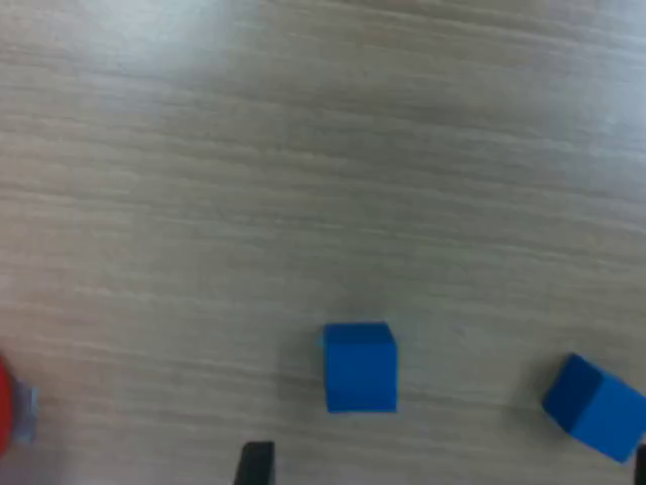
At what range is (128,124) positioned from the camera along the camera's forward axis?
227 mm

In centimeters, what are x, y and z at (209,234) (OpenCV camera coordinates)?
(-4.3, -0.4, 23.5)

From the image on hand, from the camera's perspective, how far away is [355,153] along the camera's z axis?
0.760 ft

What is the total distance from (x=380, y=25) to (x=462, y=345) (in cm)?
12.6

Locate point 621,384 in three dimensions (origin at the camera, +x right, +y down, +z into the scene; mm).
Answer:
(107, 50, 223)

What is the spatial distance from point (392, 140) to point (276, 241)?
0.058 metres

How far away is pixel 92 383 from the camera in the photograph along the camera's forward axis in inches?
9.56

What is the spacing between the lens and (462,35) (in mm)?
226

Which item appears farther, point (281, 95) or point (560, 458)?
point (560, 458)

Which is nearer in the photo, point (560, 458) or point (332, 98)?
point (332, 98)

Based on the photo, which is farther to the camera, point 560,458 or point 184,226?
point 560,458

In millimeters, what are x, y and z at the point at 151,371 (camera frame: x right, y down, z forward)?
(-67, 50, 243)

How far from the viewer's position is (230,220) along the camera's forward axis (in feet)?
0.769

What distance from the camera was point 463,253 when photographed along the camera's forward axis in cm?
23.9

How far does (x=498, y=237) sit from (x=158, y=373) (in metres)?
0.142

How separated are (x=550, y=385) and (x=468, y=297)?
5.0 cm

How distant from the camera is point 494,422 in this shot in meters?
0.251

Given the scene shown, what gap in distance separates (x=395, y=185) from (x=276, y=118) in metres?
0.051

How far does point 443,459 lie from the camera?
253 mm

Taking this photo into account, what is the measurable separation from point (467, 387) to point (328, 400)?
0.208 feet

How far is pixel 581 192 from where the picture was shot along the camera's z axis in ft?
0.778
